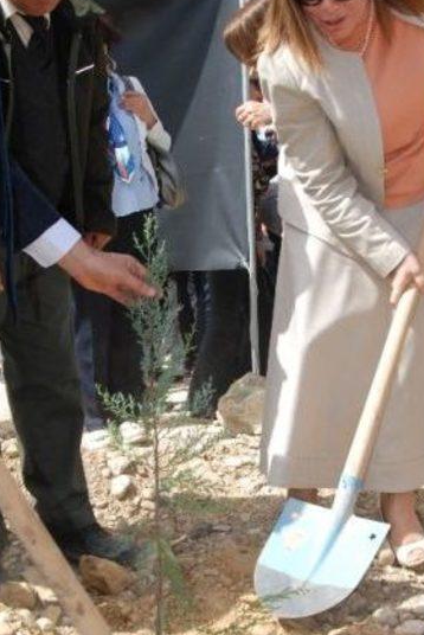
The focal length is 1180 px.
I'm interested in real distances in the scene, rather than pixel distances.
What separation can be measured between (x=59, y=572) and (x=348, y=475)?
3.25 feet

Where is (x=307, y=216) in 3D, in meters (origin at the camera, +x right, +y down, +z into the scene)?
(0.28, -0.30, 3.44)

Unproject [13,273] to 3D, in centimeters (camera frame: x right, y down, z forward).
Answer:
(-52, -12, 315)

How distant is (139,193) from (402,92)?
197 cm

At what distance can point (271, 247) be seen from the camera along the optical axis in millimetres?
6263

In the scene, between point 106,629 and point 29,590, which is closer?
point 106,629

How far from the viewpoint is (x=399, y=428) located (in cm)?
342

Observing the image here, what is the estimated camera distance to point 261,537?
3736 mm

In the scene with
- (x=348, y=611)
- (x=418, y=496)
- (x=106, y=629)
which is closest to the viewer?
(x=106, y=629)

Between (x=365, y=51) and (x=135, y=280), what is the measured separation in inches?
39.8

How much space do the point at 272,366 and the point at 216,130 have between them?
106 inches

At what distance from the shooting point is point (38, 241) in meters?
2.90

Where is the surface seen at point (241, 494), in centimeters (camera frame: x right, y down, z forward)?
(10, 62, 417)

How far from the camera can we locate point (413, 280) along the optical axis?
324 cm

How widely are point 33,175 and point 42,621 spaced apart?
1.23 meters

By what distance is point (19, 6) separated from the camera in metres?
3.26

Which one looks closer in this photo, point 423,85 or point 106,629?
point 106,629

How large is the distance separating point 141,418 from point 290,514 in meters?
0.56

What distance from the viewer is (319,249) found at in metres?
3.42

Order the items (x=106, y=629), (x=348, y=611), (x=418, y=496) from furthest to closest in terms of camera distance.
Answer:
(x=418, y=496) → (x=348, y=611) → (x=106, y=629)

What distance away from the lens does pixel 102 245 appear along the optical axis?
3730 millimetres

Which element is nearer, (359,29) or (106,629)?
(106,629)

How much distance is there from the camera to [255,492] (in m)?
4.19
